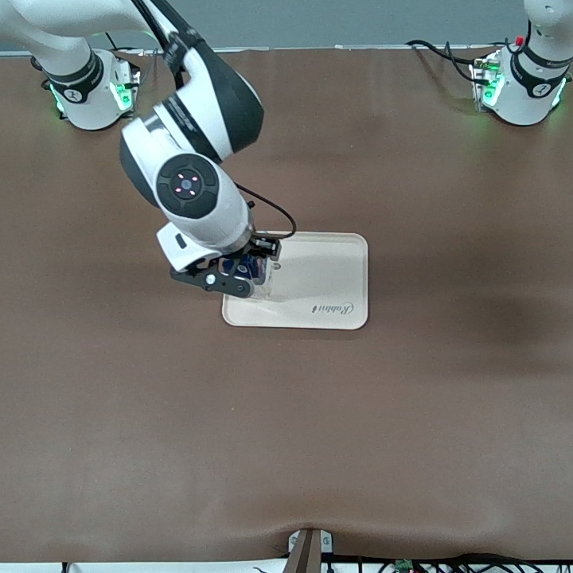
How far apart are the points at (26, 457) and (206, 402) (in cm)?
35.9
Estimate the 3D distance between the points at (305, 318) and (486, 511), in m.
0.499
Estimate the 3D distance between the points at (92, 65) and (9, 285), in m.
0.518
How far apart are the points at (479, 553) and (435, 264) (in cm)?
56.5
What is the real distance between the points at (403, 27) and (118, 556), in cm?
235.2
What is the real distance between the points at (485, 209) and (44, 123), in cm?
107.8
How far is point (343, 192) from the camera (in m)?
1.212
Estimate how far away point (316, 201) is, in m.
1.204
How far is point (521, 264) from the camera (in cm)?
113.7
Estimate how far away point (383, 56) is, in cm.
134.0
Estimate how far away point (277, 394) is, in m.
1.053
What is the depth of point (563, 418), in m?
1.024
